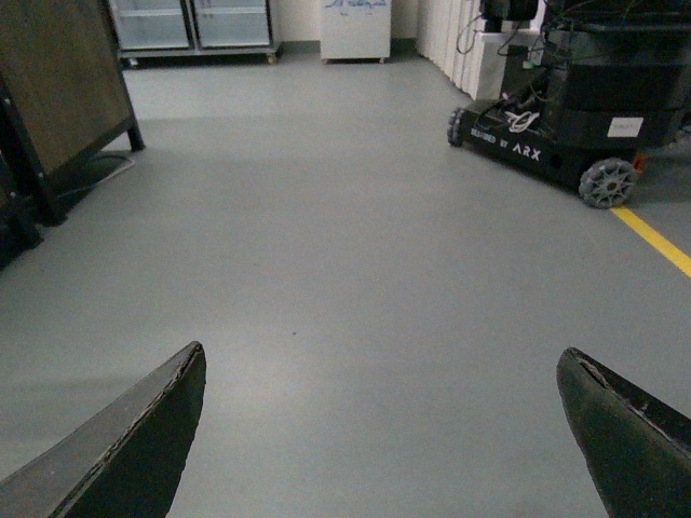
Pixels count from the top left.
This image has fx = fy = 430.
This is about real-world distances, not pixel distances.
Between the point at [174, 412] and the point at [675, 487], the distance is 8.7 cm.
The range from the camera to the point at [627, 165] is 121.6 cm.
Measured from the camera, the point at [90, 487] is 6.2 cm away.
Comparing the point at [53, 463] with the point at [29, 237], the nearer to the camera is the point at [53, 463].
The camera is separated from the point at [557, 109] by 122.3 cm.
